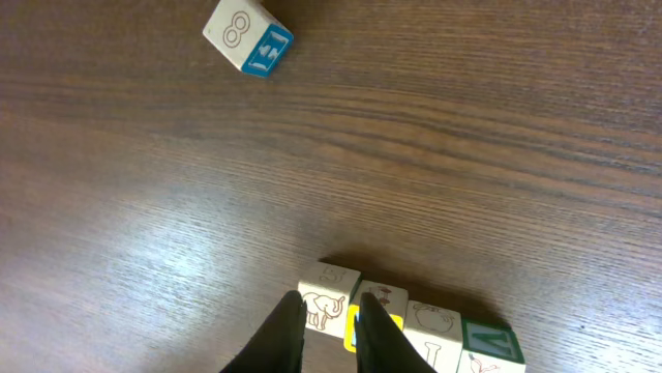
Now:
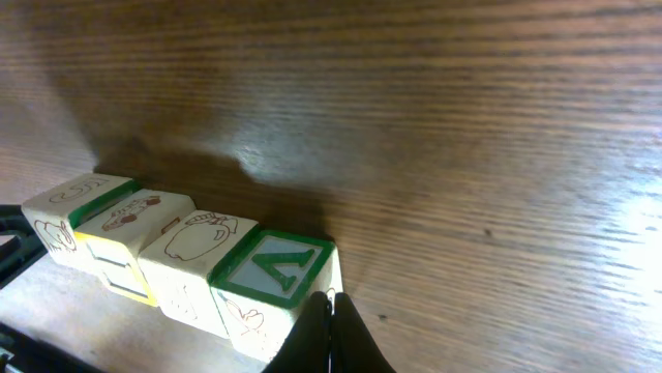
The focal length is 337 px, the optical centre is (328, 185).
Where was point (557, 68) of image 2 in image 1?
[621, 259]
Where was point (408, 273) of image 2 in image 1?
[528, 346]
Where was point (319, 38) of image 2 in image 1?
[515, 223]
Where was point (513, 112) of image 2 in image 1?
[601, 272]
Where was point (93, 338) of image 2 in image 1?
out of view
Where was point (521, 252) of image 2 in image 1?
[596, 338]
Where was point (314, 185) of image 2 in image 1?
[485, 289]
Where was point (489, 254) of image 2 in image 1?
[579, 338]
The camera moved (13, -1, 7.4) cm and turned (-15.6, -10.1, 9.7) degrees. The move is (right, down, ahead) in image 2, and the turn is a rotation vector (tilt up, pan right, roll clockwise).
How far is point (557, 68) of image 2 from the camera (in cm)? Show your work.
In image 1: (621, 259)
Lens distortion: small
Corrected for the turn = (621, 259) rotated by (15.6, 10.1, -9.7) degrees = (746, 106)
Parallax in x = 746 − 557 = 189 px
Pixels from centre = 746 − 328 = 418 px
Depth = (focal length × move right − pixels from centre × move ahead) / parallax = (337 × 13 − 418 × 7.4) / 189 = (4381 − 3093.2) / 189 = 1287.8 / 189 = 6.8 cm
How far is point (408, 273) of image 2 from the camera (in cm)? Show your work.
In image 1: (528, 346)
Lens distortion: small
Corrected for the turn = (528, 346) rotated by (15.6, 10.1, -9.7) degrees = (617, 216)
Parallax in x = 617 − 408 = 209 px
Pixels from centre = 617 − 328 = 289 px
Depth = (focal length × move right − pixels from centre × move ahead) / parallax = (337 × 13 − 289 × 7.4) / 209 = (4381 − 2138.6) / 209 = 2242.4 / 209 = 10.7 cm
